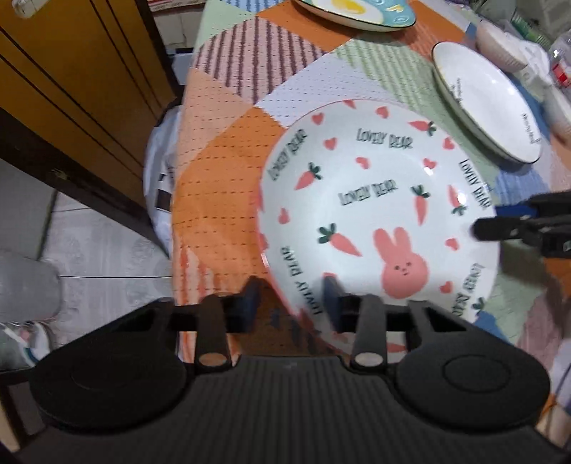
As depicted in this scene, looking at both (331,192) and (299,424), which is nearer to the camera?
(299,424)

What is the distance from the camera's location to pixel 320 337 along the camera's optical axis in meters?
0.138

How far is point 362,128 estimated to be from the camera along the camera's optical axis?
0.205 m

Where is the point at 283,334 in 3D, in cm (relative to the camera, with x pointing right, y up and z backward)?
(-0.4, -7.6, -16.9)

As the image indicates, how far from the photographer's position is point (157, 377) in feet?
0.161

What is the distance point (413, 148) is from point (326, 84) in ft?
0.351

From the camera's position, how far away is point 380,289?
178 millimetres

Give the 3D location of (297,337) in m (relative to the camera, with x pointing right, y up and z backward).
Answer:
(0.006, -0.078, -0.169)

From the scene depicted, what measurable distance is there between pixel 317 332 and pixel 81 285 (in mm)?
1104

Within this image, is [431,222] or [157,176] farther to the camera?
[157,176]

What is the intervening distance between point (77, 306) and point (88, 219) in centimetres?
36.9

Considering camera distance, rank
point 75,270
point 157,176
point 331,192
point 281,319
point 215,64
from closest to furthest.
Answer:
point 281,319
point 331,192
point 215,64
point 157,176
point 75,270

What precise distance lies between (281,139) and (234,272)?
0.097 metres

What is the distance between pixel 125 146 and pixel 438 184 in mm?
470

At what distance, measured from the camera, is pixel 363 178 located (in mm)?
203

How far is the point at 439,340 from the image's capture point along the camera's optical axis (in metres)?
0.059

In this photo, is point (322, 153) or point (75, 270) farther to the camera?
point (75, 270)

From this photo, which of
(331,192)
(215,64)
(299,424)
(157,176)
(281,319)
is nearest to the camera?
(299,424)

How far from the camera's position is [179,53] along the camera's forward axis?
117.3cm

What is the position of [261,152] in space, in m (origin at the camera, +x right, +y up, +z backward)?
(-0.023, 0.056, -0.209)

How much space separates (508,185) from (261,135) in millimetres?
287

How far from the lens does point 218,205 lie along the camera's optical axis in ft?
0.635

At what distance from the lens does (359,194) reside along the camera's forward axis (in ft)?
0.650
